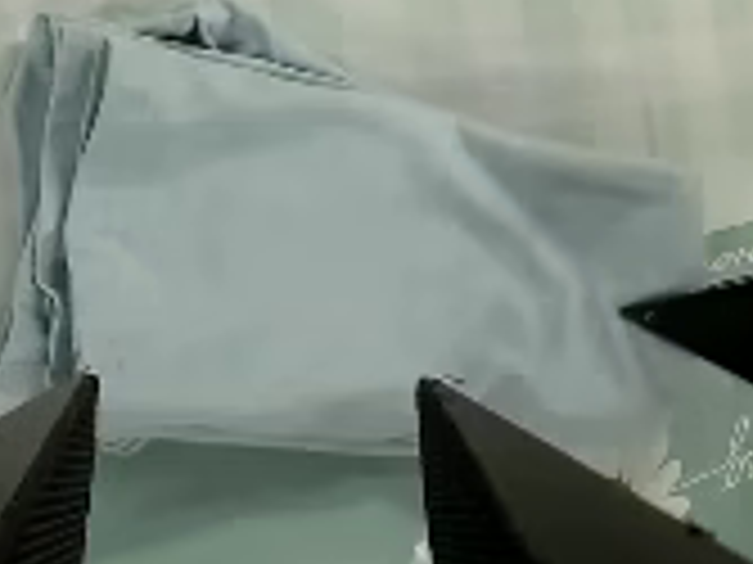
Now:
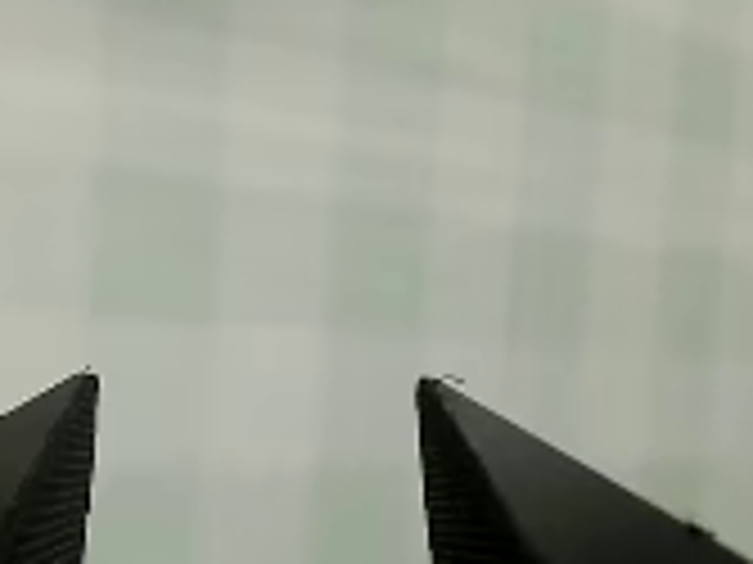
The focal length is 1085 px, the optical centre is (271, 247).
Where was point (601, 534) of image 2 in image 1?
on the gripper
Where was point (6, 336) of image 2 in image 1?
out of view
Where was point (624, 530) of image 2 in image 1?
on the gripper
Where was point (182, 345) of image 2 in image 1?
out of view
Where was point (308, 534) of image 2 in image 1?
out of view
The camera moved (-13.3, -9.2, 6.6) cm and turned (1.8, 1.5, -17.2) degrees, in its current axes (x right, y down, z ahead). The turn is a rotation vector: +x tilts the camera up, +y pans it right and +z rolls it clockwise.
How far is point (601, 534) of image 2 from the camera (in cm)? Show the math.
In image 1: it moves with the camera, so can't triangulate
Depth by eye ≈ 8.6 cm
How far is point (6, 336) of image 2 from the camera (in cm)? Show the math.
In image 1: out of view, so can't triangulate
Depth by eye ≈ 27.4 cm
